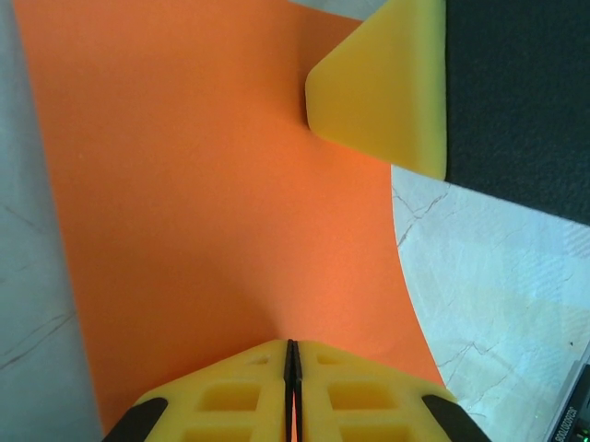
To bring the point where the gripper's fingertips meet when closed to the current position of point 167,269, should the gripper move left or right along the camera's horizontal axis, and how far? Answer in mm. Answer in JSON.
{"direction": "left", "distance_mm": 25}

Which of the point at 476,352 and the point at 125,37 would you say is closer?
the point at 125,37

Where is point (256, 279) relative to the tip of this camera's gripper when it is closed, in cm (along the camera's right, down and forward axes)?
(-0.9, -2.1, -0.6)

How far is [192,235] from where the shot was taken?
0.247ft

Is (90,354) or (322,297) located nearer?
(90,354)

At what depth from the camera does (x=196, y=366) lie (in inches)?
3.12

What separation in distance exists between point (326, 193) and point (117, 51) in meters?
0.059

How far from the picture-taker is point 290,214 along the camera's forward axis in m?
0.092

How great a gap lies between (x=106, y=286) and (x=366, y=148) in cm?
5.6

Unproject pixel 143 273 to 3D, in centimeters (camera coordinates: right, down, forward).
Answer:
(-2.8, 1.0, 7.0)

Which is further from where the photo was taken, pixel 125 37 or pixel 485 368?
pixel 485 368

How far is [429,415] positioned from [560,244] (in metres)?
0.273

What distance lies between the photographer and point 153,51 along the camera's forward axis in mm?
67

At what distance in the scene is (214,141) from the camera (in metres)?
0.076

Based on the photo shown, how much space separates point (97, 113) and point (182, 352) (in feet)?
0.163

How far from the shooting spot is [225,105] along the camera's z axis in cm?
7.7

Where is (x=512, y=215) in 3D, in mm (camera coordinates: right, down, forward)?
(120, -4, 193)

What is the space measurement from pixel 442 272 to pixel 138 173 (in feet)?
0.410

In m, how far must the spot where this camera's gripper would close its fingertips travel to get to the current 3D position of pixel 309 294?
0.017

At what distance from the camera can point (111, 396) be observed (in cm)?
6.8

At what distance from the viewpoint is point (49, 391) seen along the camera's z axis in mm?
61

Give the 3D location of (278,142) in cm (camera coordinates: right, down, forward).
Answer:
(-0.3, -1.9, 8.7)

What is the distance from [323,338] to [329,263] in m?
0.022

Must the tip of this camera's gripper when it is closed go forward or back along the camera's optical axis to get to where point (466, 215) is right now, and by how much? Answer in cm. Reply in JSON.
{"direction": "forward", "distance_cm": 6.4}

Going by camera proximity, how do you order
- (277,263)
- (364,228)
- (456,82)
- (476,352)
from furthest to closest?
(476,352), (364,228), (277,263), (456,82)

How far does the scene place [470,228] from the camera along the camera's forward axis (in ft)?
0.528

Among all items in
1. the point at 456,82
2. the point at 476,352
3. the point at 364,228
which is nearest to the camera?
the point at 456,82
